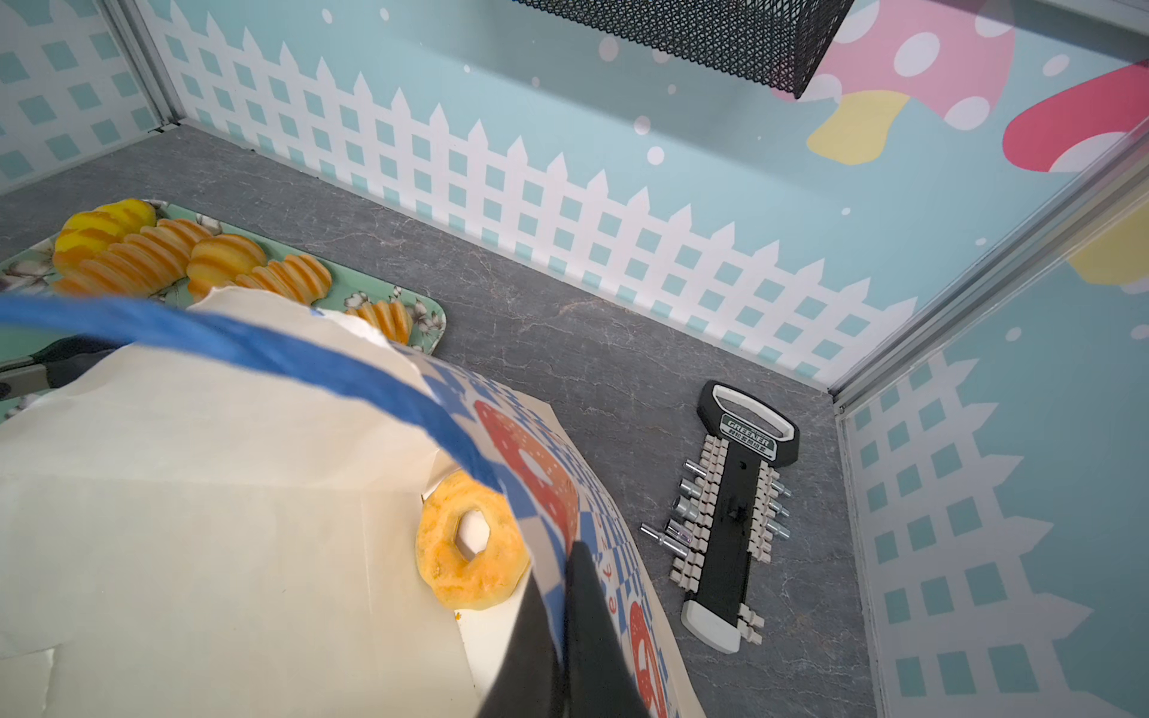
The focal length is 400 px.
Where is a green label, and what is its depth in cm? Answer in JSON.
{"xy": [744, 432], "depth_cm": 49.8}
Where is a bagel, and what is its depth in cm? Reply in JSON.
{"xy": [473, 584], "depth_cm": 27.2}
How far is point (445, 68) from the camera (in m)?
0.512
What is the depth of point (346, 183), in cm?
68.3
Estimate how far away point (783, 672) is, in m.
0.364
